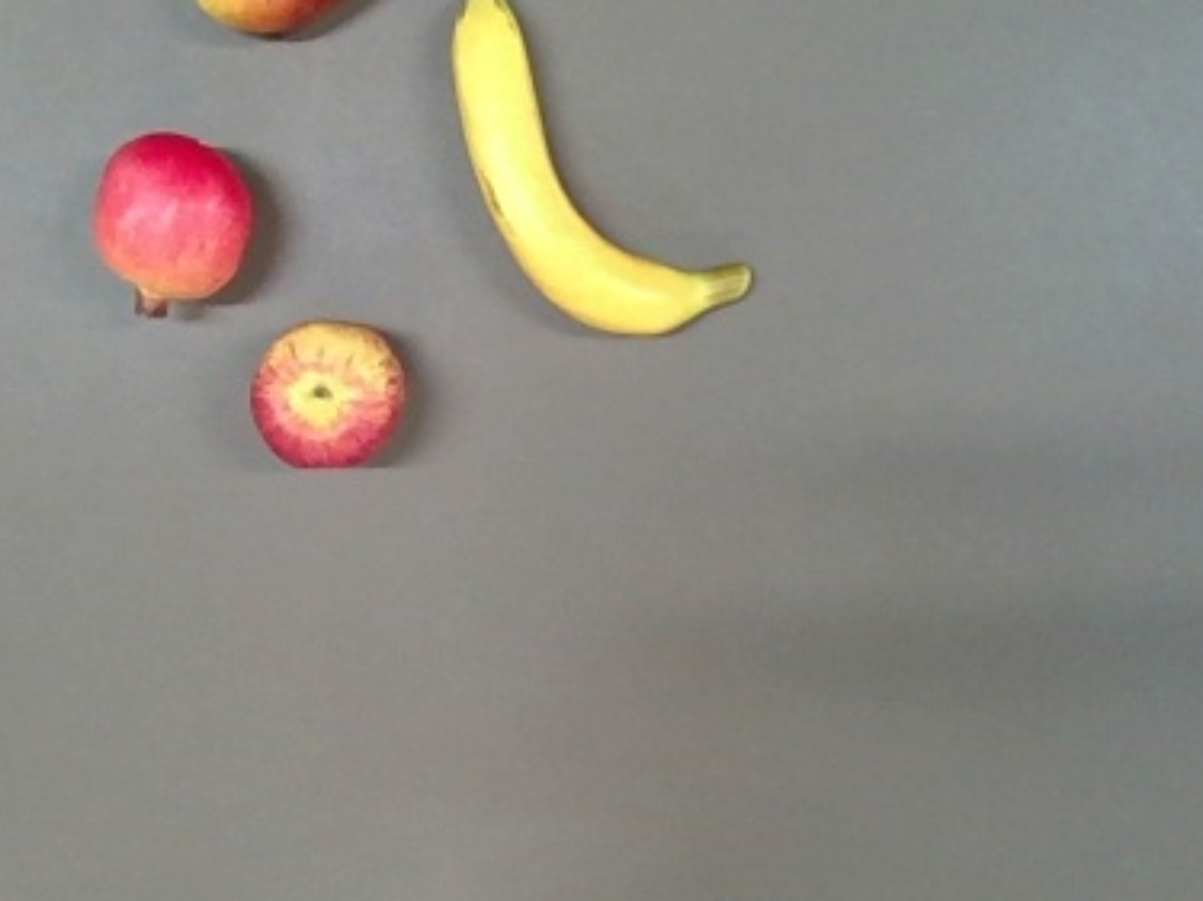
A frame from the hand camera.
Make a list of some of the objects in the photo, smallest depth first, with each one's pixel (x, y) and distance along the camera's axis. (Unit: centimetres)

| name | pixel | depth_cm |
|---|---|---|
| red apple | [171, 213] | 57.2 |
| red apple | [328, 392] | 58.1 |

